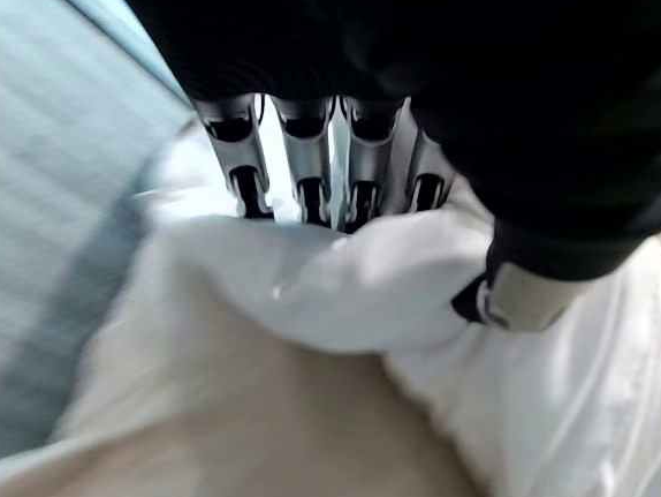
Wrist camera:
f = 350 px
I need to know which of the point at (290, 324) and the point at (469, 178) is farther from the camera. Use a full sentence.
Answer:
Between the point at (290, 324) and the point at (469, 178), the greater distance from the camera belongs to the point at (290, 324).
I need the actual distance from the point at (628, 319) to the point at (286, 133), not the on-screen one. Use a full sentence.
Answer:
The distance of the point at (628, 319) from the point at (286, 133) is about 5.5 in.
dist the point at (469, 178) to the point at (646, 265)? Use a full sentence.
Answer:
The point at (469, 178) and the point at (646, 265) are 4.6 in apart.
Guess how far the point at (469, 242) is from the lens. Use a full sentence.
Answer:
The depth of the point at (469, 242) is 4.6 in.
